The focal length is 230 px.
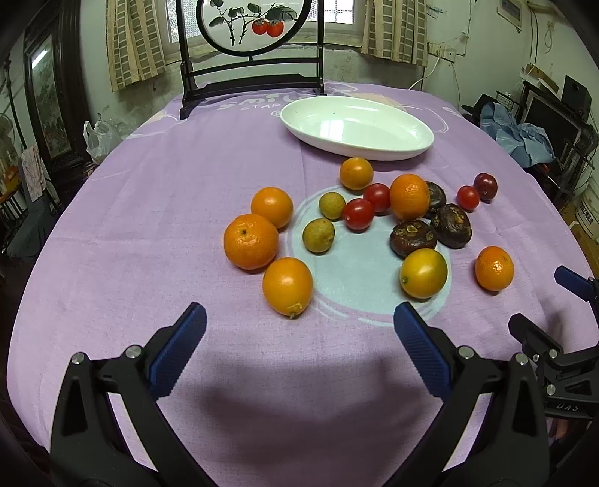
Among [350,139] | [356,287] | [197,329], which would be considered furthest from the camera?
[350,139]

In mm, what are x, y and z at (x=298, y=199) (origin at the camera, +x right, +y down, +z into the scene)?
(-1, -41, 241)

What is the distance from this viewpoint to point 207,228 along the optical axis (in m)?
0.21

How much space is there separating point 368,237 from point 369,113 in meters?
0.33

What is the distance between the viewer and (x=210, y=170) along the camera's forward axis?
11.01 inches

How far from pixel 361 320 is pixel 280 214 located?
0.357 feet

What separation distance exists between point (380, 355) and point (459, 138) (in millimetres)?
468

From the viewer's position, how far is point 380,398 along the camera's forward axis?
11.5 cm

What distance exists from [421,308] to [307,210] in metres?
0.14

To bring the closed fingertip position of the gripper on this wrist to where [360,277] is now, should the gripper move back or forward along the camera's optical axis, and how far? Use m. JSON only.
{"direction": "forward", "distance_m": 0.047}

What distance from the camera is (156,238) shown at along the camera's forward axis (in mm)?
204

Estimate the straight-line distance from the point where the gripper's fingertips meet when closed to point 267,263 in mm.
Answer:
56

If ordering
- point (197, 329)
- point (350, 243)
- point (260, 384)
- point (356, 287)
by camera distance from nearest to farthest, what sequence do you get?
point (197, 329), point (260, 384), point (356, 287), point (350, 243)

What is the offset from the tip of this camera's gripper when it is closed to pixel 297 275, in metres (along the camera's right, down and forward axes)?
(-0.001, -0.011, 0.015)

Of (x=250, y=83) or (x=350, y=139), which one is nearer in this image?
(x=350, y=139)

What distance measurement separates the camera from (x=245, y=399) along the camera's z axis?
0.12 m

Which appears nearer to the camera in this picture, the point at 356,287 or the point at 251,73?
the point at 356,287

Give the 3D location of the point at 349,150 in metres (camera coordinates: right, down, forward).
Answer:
(0.061, -0.107, 0.262)

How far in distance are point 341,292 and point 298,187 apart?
13.2 cm

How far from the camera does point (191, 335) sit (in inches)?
3.56

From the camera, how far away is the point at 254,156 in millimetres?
298

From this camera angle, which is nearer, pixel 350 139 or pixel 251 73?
pixel 350 139

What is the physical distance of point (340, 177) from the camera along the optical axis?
248 millimetres

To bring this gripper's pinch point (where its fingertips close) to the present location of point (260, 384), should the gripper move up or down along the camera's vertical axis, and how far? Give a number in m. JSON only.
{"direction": "down", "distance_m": 0.059}

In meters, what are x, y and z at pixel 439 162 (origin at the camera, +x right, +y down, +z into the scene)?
(0.224, -0.122, 0.306)

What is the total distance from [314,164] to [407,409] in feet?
0.90

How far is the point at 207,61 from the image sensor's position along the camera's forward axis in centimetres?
84.0
